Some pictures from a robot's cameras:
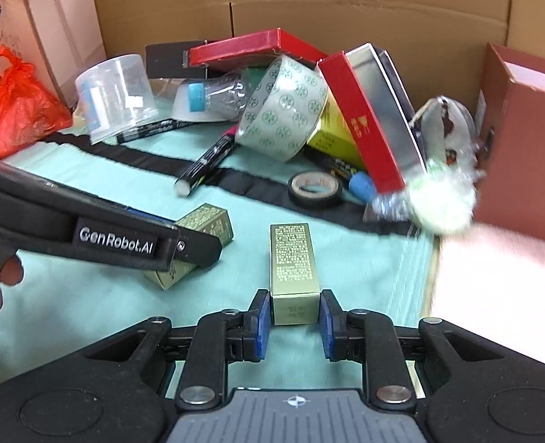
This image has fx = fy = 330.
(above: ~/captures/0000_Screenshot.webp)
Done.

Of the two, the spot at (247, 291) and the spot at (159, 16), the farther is the spot at (159, 16).
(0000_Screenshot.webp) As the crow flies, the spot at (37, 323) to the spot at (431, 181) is 27.3 cm.
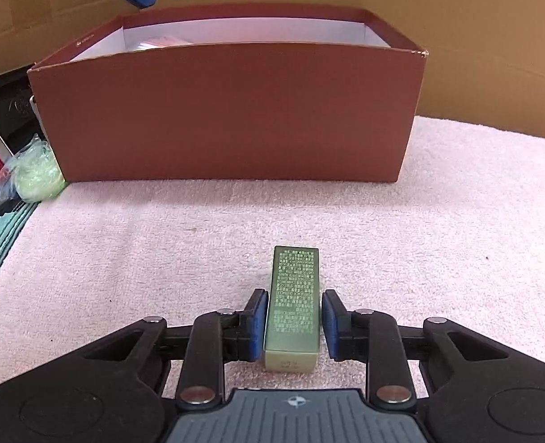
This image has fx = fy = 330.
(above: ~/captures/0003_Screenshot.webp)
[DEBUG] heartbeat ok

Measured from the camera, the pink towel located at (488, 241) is 20.9 cm away.
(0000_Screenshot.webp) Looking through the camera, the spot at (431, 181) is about 20.1 cm away.
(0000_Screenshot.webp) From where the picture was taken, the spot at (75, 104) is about 44.6 cm away.
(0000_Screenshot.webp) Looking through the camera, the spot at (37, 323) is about 17.9 cm away.
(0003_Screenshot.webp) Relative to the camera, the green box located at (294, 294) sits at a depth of 12.4 cm.
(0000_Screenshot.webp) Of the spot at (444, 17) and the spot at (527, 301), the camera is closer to the spot at (527, 301).
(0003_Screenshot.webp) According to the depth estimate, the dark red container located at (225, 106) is 20.0 cm from the camera.
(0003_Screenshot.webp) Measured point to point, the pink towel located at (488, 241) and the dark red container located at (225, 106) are 20.2 cm apart.
